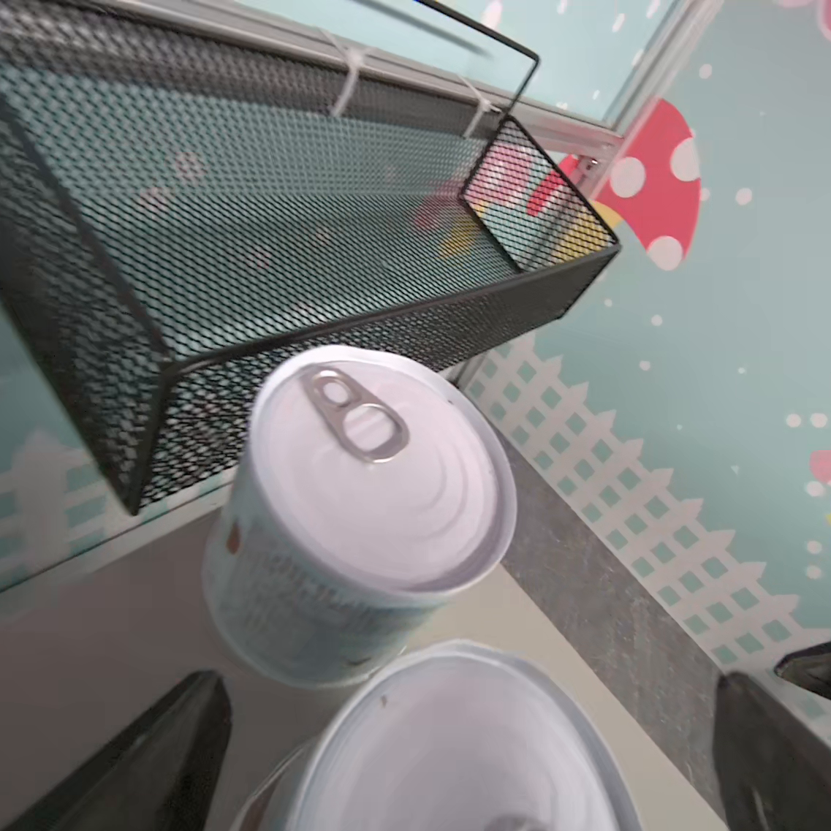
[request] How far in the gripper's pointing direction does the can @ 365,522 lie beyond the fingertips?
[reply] 3.1 cm
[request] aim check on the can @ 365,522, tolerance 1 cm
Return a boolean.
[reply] false
